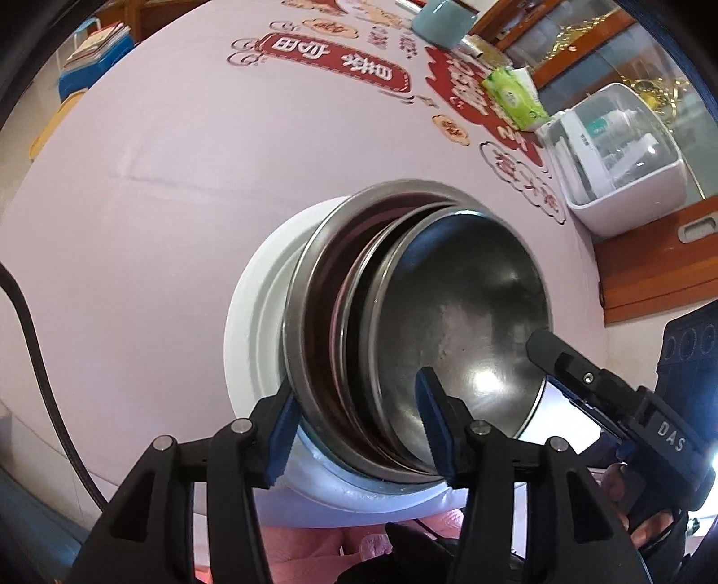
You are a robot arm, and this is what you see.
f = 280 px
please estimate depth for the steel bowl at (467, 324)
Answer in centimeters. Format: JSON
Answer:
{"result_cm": 13.2}
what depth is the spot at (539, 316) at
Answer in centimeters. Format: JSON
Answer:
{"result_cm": 12.4}
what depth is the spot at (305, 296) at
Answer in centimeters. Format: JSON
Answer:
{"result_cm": 10.1}
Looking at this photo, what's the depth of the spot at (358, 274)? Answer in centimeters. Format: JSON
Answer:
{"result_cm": 9.7}
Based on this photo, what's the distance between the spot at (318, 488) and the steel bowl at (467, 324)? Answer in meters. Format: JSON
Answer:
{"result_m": 0.126}
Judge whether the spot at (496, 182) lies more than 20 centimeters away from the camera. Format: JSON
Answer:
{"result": true}
